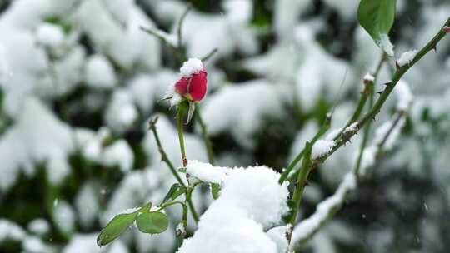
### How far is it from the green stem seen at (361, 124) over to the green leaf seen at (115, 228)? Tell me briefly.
Around 7.2 inches.

